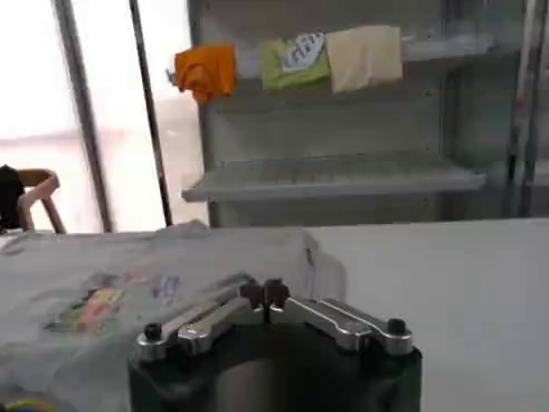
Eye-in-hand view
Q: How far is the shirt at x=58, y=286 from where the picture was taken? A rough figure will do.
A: around 49 cm
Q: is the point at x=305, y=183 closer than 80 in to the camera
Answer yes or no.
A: yes
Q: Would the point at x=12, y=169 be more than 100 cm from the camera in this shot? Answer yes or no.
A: yes
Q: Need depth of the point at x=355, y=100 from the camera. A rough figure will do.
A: around 142 cm
